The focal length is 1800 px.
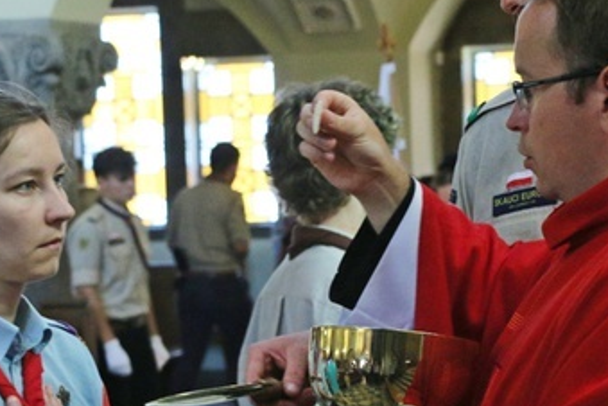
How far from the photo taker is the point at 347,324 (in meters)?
2.24

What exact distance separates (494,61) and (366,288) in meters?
14.3

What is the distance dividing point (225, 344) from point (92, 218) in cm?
244

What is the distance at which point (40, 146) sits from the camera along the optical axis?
230 cm

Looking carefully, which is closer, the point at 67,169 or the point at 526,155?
the point at 526,155

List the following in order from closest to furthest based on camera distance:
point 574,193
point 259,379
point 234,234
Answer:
point 574,193 → point 259,379 → point 234,234

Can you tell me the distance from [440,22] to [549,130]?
14115 millimetres

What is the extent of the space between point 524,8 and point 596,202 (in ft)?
0.75

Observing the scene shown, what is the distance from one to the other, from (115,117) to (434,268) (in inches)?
575

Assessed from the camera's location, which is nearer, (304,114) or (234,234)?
(304,114)

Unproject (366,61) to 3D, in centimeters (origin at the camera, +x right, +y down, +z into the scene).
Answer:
(50, -112, 1436)

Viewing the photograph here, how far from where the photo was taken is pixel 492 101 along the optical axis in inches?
108

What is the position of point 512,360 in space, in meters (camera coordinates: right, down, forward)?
(0.21, 0.16, 1.83)

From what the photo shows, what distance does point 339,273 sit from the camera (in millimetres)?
2293

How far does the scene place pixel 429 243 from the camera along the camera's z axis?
2.21 meters

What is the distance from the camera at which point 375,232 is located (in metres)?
2.28

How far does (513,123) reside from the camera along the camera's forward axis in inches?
75.6

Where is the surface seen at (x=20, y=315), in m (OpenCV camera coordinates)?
(-0.37, 0.15, 2.35)

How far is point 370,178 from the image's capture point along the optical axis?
222 cm

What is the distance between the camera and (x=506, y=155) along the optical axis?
2.67 m

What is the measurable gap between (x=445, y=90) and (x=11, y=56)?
7.48m

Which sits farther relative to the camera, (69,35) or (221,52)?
(221,52)

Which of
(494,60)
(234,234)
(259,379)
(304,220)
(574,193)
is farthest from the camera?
(494,60)
